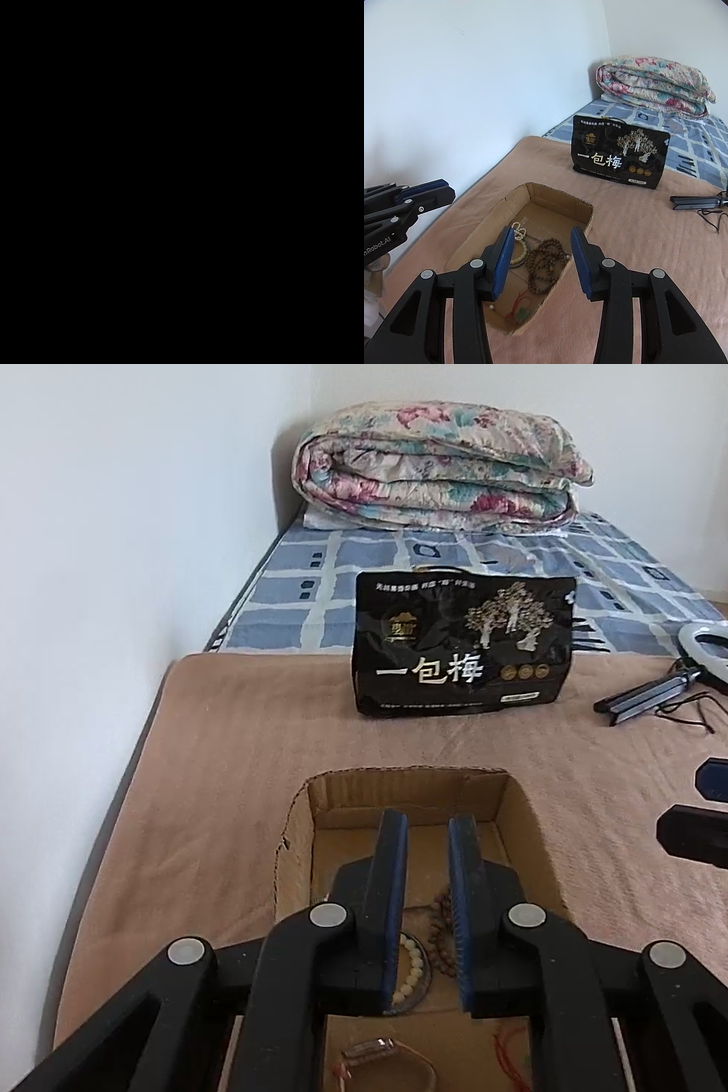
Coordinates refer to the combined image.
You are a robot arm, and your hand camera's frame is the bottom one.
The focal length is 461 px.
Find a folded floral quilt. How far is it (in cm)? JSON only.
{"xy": [438, 468], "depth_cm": 97.0}
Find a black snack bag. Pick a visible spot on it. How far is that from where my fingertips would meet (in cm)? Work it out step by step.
Where the fingertips would meet: at (424, 830), depth: about 13.1 cm
Black snack bag: at (465, 647), depth: about 45.8 cm
Forward = object depth - fingertip depth = 45.8 - 13.1 = 32.7 cm
Right of the fingertips: about 4.0 cm
Down from the fingertips: about -9.8 cm
Distance = sqrt(forward^2 + right^2 + down^2) = sqrt(32.7^2 + 4.0^2 + (-9.8)^2) = 34.4 cm
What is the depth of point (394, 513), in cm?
101.6
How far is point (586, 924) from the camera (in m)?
0.303
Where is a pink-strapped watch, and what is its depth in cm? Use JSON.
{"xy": [383, 1078], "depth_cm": 20.5}
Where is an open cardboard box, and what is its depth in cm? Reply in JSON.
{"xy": [516, 810], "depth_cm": 33.2}
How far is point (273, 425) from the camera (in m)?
0.845
